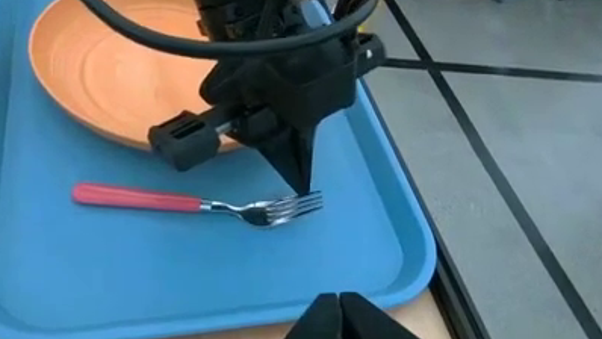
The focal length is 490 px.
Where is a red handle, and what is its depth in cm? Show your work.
Pixel: (93, 194)
Endpoints: (73, 192), (199, 202)
Apparent size = sqrt((199 - 73)**2 + (202 - 192)**2) = 126 px
Physical size ~ 9.5 cm
Depth = focal length * physical size / apparent size = 490 * 9.5 / 126 = 36.9 cm
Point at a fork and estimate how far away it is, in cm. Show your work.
Pixel: (263, 212)
Endpoints: (75, 201), (317, 209)
Apparent size = sqrt((317 - 75)**2 + (209 - 201)**2) = 242 px
Physical size ~ 19.2 cm
Depth = focal length * physical size / apparent size = 490 * 19.2 / 242 = 38.9 cm
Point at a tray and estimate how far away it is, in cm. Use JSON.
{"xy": [76, 277], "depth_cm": 33.6}
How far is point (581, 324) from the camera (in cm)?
154.1
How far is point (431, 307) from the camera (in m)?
0.39
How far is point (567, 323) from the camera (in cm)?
153.2
